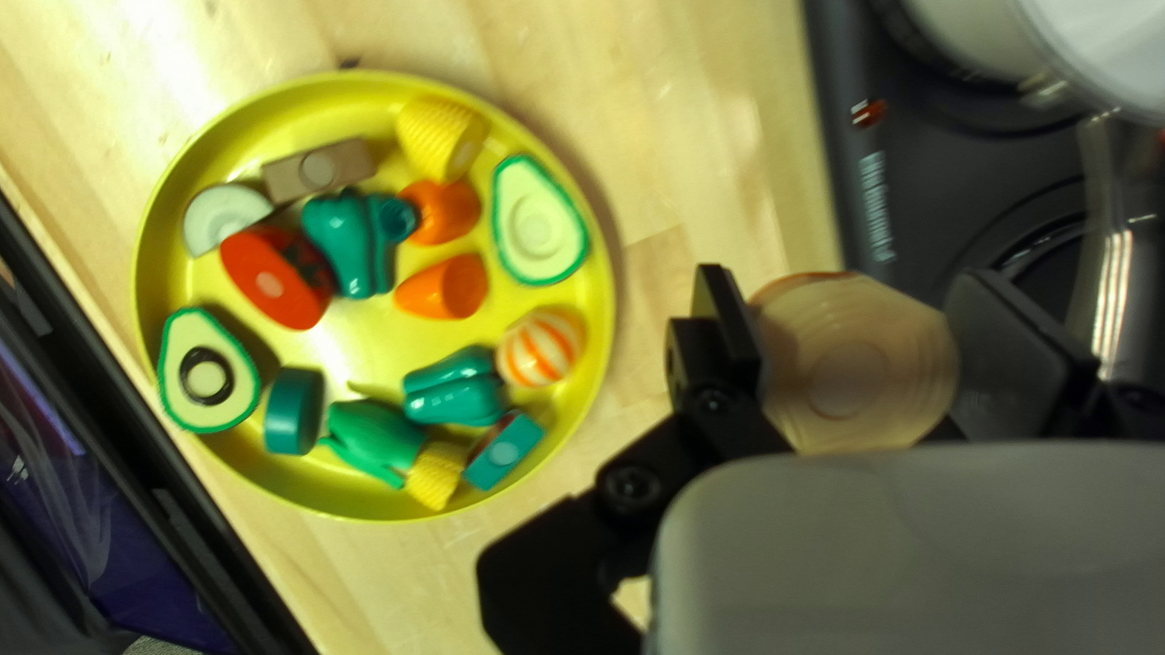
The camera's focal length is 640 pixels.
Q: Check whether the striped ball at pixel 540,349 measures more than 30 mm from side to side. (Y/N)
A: Y
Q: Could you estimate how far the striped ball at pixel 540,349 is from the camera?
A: 35 cm
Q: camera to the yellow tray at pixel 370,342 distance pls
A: 37 cm
